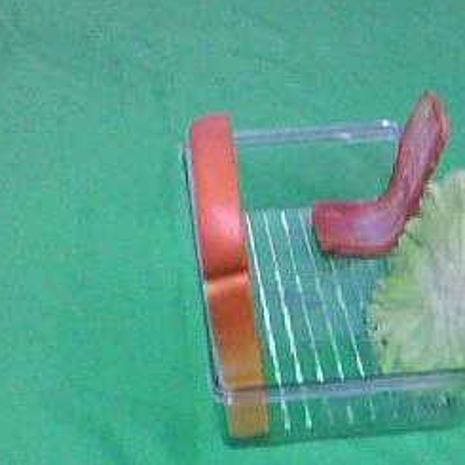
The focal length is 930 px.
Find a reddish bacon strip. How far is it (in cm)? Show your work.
Location: (357, 228)
Opposite edges: (329, 252), (448, 130)
Apparent size = √((448 − 329)² + (252 − 130)²) = 170 px
Real size ≈ 9.8 cm
Depth = focal length × real size / apparent size = 930 × 9.8 / 170 = 53.6 cm
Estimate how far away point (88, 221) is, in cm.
57.2
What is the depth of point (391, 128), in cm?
55.3
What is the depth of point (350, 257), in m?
0.552
